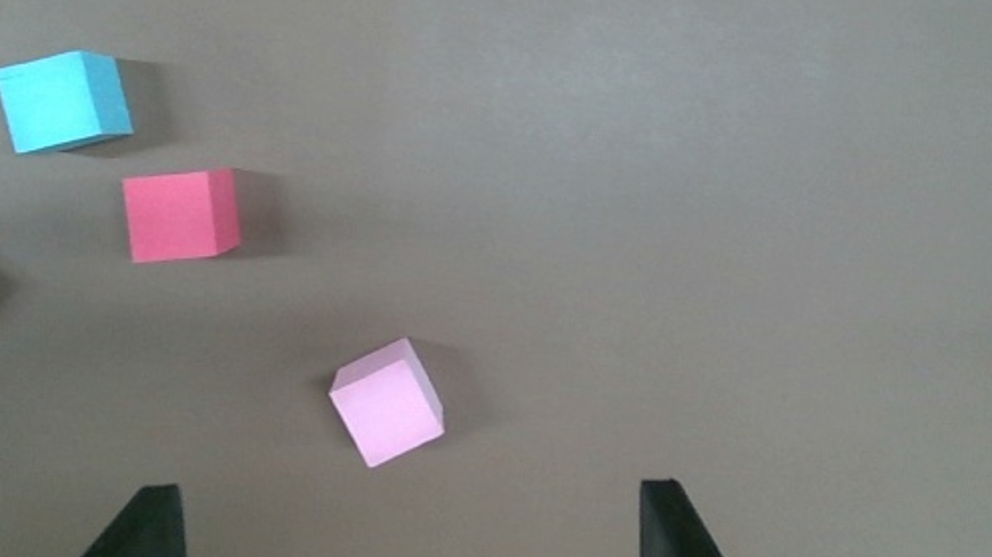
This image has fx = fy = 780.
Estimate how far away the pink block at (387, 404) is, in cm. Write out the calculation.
Physical span ≈ 7.4 cm
Edges: (364, 357), (410, 448)
Span in the image = √((410 - 364)² + (448 - 357)²) = 102 px
Depth = focal length × physical span / span in the image = 780 × 7.4 / 102 = 56.6 cm
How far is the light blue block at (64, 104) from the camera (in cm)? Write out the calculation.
Physical span ≈ 6.1 cm
Edges: (53, 57), (74, 145)
Span in the image = √((74 - 53)² + (145 - 57)²) = 90 px
Depth = focal length × physical span / span in the image = 780 × 6.1 / 90 = 52.9 cm
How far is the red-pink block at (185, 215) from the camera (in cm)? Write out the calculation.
Physical span ≈ 7.5 cm
Edges: (128, 221), (236, 211)
Span in the image = √((236 - 128)² + (221 - 211)²) = 108 px
Depth = focal length × physical span / span in the image = 780 × 7.5 / 108 = 54.2 cm
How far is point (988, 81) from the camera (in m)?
0.591
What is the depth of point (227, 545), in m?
0.616
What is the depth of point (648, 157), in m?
0.593
